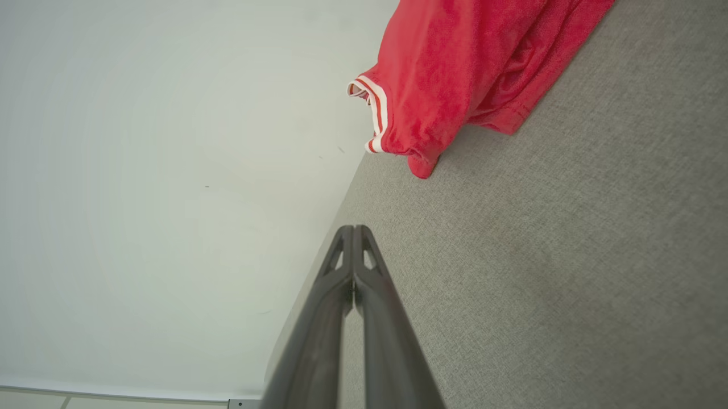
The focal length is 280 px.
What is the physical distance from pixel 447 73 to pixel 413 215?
0.13 meters

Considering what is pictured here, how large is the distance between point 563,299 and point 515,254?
0.03 meters

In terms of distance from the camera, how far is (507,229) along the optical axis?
0.17 meters

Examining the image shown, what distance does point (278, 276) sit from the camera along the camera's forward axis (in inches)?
29.69

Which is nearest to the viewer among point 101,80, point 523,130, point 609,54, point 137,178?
point 609,54

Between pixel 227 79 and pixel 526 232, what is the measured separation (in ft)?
1.75

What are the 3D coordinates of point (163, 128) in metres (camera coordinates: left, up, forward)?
(0.373, 0.143, 0.518)

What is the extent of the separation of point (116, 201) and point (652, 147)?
0.79m

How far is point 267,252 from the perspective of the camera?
0.71 meters

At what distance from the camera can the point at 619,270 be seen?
0.381 feet

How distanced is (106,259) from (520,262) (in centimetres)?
84.1

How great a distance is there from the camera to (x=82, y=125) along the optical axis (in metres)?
0.49

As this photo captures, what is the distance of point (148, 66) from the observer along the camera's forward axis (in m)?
0.46

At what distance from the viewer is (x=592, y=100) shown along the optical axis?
14.2 cm

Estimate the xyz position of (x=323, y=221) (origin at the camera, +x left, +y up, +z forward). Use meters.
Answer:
(0.094, -0.043, 0.685)

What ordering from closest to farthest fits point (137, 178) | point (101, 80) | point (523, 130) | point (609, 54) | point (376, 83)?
point (609, 54), point (523, 130), point (376, 83), point (101, 80), point (137, 178)

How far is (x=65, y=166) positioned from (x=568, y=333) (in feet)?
2.63

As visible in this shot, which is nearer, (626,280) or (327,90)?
(626,280)

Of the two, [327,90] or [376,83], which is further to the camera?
[327,90]

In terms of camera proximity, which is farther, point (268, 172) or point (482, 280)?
point (268, 172)

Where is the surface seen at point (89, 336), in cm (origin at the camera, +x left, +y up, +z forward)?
(73.2, -35.6, 71.5)

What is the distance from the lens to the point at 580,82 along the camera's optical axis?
0.490 ft

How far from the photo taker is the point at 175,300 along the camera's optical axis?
27.90 inches
